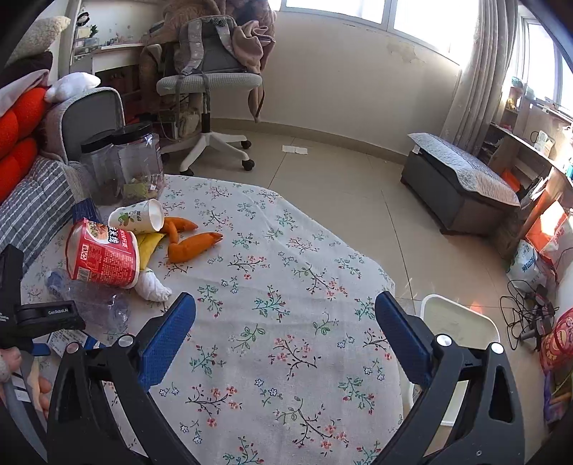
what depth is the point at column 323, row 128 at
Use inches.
Roughly 61.1 in.
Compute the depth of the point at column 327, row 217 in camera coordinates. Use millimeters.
I'd estimate 873 mm.
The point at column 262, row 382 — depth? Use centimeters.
Approximately 19.1 cm.
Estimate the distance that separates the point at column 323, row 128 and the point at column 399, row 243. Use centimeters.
About 114.5 cm, straight-line.
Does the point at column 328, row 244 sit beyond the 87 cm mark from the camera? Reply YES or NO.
NO.
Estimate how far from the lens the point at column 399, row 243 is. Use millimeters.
Roughly 808 mm from the viewpoint.
